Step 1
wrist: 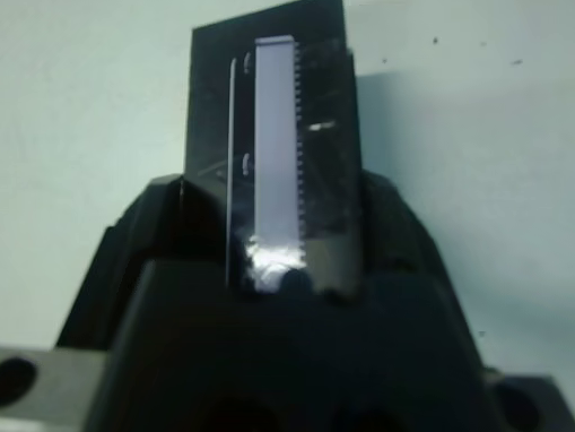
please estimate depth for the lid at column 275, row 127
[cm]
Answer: 10.1
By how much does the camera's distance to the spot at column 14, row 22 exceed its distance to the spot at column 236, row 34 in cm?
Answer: 10.7
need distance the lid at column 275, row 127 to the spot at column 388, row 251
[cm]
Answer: 5.0
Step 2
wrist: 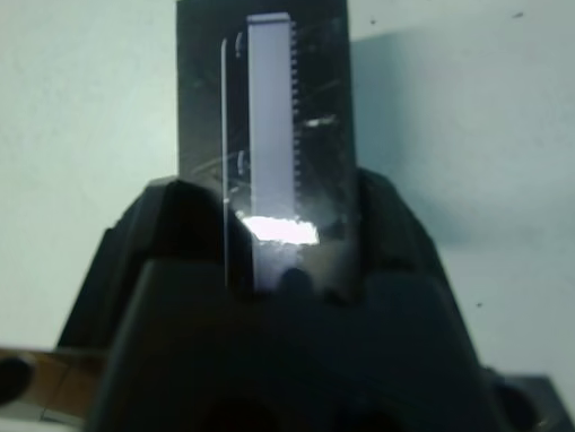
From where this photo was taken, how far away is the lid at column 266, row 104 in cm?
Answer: 10.1
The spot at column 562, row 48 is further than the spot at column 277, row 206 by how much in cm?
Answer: 2.0
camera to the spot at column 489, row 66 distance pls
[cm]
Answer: 12.3
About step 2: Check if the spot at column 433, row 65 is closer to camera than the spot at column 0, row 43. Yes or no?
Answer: yes
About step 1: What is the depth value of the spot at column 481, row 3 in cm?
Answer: 14.0
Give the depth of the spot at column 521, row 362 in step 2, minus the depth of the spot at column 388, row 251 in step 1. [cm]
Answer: 5.8
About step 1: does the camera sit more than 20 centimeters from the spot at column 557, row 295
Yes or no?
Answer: no
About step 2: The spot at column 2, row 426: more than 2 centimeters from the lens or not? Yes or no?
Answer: yes
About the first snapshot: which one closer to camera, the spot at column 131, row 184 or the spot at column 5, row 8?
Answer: spot at column 131, row 184
